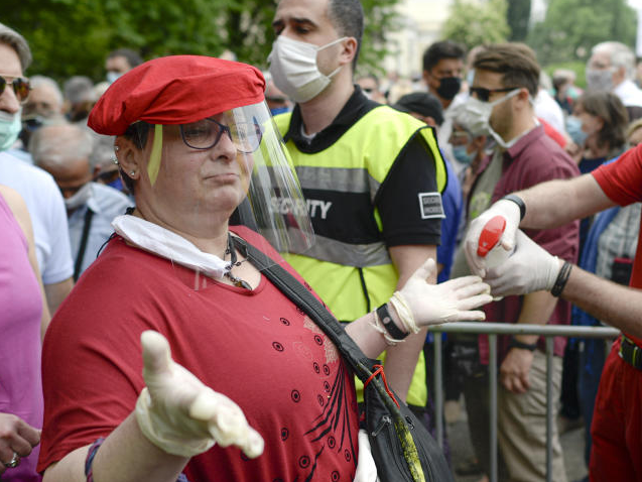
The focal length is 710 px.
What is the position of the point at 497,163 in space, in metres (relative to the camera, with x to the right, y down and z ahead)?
(1.02, -0.44, 4.09)

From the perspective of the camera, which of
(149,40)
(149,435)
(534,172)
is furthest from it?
(149,40)

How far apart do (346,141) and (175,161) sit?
1.01 m

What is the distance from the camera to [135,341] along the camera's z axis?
4.79 feet

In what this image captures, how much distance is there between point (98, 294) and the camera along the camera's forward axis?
1.52 meters

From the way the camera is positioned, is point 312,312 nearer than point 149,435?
No

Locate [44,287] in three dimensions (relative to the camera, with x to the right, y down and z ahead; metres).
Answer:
(-1.18, 0.20, 3.06)

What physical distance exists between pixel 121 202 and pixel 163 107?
92.5 inches

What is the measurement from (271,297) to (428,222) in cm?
89

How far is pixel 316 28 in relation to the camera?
2.73 m

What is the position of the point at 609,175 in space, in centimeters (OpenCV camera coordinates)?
(108, -24, 265)

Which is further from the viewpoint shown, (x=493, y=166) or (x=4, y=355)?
(x=493, y=166)

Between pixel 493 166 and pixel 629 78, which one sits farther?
pixel 629 78

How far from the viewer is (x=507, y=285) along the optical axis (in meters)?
2.30

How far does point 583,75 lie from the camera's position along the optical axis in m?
35.8

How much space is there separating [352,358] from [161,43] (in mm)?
13291

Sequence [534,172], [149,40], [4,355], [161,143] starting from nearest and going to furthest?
[161,143] → [4,355] → [534,172] → [149,40]

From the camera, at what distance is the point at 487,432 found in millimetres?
4153

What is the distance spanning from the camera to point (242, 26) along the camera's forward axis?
18.2 meters

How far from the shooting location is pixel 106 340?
56.5 inches

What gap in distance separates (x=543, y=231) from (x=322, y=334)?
212 cm

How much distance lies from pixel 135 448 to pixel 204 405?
23 centimetres

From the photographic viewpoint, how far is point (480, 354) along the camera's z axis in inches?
144
